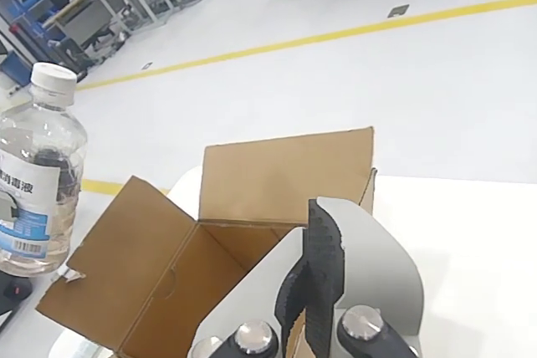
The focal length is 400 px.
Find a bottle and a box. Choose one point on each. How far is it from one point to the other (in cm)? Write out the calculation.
Bottle: pixel (39, 140), depth ≈ 30.0 cm
Box: pixel (150, 268), depth ≈ 59.7 cm
Difference across the image ≈ 13.0 cm
Depth difference = 59.7 − 30.0 = 29.7 cm
Total distance = √(difference across the image² + depth difference²) = √(13.0² + 29.7²) = 32.4 cm
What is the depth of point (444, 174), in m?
1.56
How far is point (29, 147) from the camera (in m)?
0.30
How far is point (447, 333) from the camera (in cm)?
51.9
